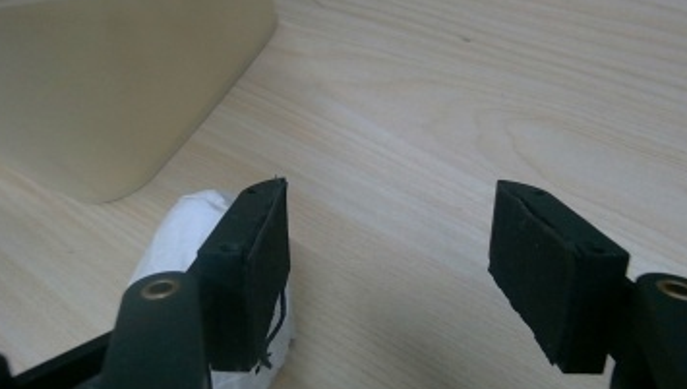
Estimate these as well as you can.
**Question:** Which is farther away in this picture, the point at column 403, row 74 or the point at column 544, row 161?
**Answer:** The point at column 403, row 74 lies farther out.

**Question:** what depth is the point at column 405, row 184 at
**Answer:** Around 167 millimeters.

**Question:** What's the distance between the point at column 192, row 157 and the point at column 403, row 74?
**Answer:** approx 103 millimeters

